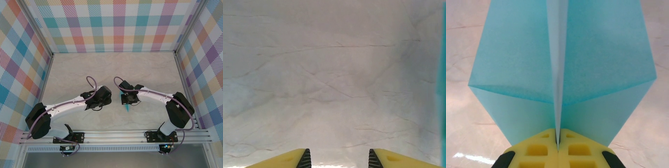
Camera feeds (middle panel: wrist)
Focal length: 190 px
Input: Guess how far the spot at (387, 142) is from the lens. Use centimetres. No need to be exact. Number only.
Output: 21
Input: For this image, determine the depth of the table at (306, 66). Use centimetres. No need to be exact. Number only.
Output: 17
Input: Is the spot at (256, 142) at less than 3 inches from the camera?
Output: No.
